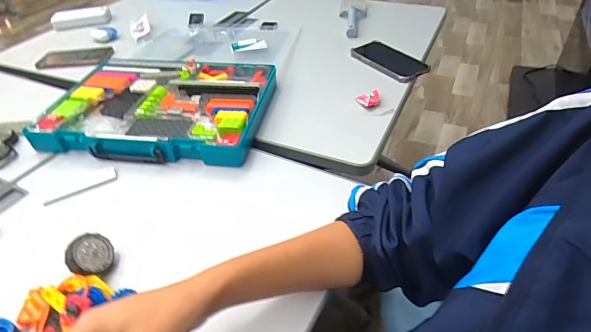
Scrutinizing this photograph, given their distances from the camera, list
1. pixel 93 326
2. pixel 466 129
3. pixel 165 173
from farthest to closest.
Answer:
pixel 466 129 → pixel 165 173 → pixel 93 326

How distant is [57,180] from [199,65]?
31.7 cm

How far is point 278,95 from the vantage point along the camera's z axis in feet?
2.48

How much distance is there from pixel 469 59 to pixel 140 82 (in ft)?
6.21

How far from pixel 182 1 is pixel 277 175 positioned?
0.85 metres

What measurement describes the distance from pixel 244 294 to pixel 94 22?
3.377 ft

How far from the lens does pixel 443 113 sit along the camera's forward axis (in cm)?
170.3

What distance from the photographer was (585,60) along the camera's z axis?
186.6cm

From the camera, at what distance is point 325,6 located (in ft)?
3.57

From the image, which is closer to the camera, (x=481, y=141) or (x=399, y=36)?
(x=481, y=141)

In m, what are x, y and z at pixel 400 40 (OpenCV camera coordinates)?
(0.295, -0.354, 1.082)

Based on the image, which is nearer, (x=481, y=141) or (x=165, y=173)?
(x=481, y=141)

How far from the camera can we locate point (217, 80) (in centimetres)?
69.4

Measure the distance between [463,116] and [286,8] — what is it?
3.415 feet

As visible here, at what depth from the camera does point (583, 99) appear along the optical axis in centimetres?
25.1

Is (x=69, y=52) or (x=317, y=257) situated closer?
(x=317, y=257)

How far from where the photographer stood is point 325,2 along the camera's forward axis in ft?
3.56

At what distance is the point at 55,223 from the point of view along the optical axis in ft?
1.68

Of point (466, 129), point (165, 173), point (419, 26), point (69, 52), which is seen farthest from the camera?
point (466, 129)

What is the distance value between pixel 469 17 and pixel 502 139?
2.65 meters

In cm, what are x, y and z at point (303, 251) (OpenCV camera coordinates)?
(0.7, 8.2, 36.8)

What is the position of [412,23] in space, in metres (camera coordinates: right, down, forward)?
(0.323, -0.393, 1.057)

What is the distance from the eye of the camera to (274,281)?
13.98 inches
